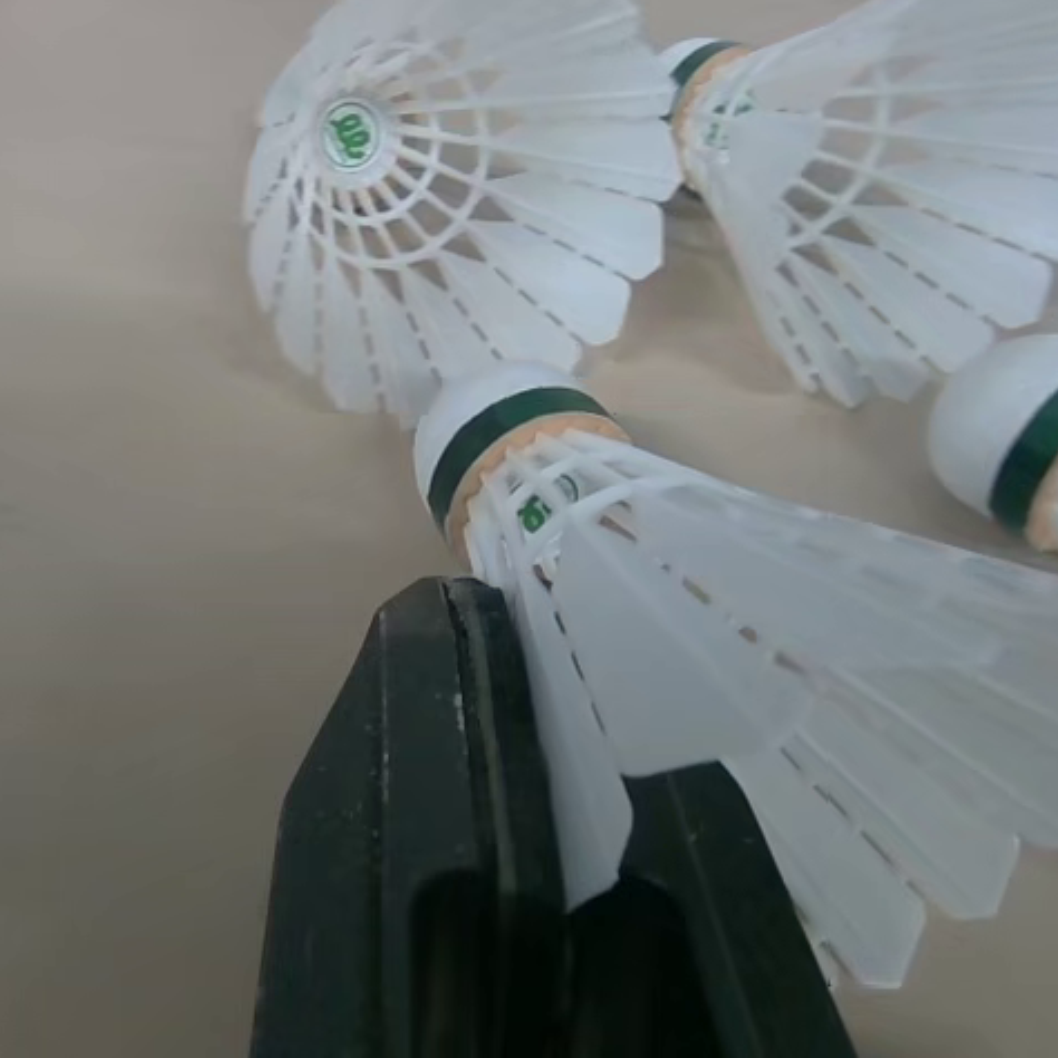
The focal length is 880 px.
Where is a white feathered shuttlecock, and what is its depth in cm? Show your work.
Position in the image: (467, 159)
Opposite edges: (246, 204), (652, 204)
Span in the image = 652 - 246 = 406 px
True span: about 6.6 cm
Distance = focal length * true span / span in the image = 880 * 6.6 / 406 = 14.3 cm
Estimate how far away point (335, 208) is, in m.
0.143
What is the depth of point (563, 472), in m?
0.097
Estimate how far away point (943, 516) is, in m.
0.120
